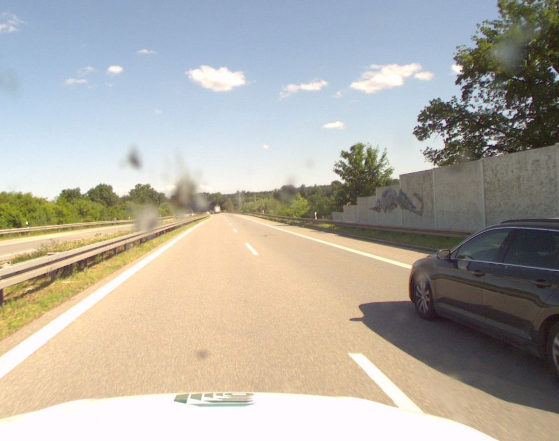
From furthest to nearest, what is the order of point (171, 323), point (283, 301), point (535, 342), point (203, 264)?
point (203, 264), point (283, 301), point (171, 323), point (535, 342)

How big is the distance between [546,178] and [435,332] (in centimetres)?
1180

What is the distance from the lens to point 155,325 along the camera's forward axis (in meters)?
6.33

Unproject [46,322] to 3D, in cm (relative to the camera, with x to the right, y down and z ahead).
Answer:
(-330, 142, 648)

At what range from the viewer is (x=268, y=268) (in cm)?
1286

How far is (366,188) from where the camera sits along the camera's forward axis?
44315 millimetres

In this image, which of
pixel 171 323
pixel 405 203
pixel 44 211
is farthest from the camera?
pixel 44 211

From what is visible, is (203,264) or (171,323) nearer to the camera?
(171,323)

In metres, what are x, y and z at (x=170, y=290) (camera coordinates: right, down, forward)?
(-2.18, 1.35, 9.31)

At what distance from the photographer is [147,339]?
5731 millimetres

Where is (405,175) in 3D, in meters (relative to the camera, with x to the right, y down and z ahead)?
(6.30, -2.35, 26.78)

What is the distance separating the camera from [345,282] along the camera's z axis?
34.5ft

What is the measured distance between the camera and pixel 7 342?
5.42 meters

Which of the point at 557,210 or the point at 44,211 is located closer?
the point at 557,210

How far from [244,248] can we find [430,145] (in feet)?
103

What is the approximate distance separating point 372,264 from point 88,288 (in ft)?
25.5

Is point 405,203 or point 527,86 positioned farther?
point 527,86

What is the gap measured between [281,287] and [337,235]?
60.6 ft

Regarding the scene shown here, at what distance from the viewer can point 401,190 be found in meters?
27.4

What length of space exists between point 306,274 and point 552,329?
7.35m

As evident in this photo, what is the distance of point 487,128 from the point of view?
5047 cm

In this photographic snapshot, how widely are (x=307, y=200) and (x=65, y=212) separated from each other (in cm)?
3159

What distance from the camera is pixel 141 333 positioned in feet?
19.5
